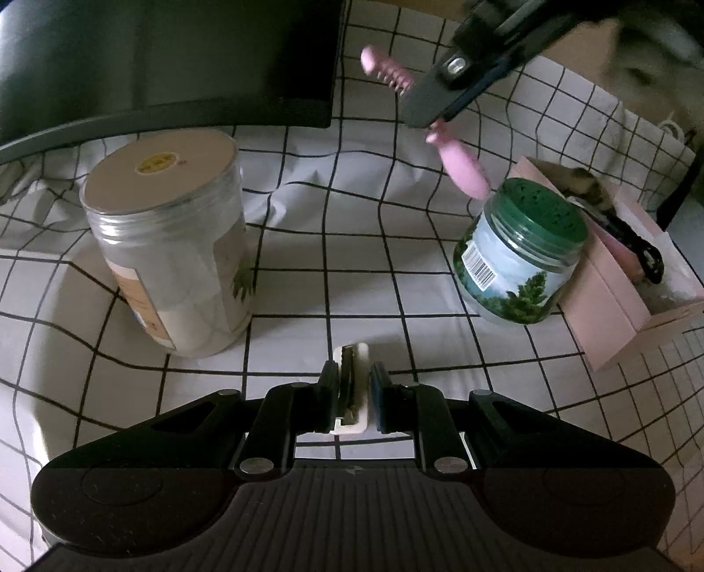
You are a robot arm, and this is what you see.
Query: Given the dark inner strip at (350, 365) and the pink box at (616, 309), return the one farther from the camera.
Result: pink box
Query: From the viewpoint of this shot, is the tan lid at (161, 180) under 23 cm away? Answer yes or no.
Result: Yes
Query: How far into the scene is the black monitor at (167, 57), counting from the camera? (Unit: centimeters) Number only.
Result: 12.9
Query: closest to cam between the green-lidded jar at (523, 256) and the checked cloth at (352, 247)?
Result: green-lidded jar
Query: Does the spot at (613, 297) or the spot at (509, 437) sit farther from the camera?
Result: spot at (613, 297)
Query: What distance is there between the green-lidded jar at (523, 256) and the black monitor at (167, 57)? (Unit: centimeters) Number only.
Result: 23.7
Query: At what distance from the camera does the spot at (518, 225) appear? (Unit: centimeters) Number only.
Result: 16.4
